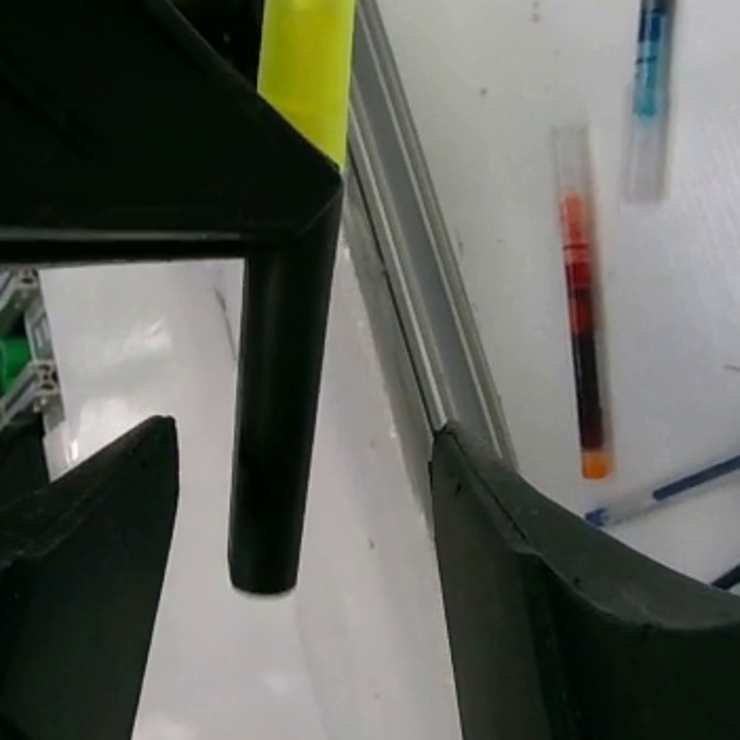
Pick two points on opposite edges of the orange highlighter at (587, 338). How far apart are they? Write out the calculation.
Actual size ~ 14.1 cm
Opposite edges: (569, 125), (600, 478)
Size in pixels = sqrt((600 - 569)**2 + (478 - 125)**2) = 354 px
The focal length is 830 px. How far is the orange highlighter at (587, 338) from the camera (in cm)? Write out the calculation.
Depth = focal length * actual size / size in pixels = 830 * 14.1 / 354 = 33.1 cm
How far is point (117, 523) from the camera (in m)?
0.11
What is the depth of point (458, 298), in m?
0.39
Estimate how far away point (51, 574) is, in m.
0.09
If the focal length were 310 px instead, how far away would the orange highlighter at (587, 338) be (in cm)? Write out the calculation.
Depth = focal length * actual size / size in pixels = 310 * 14.1 / 354 = 12.3 cm
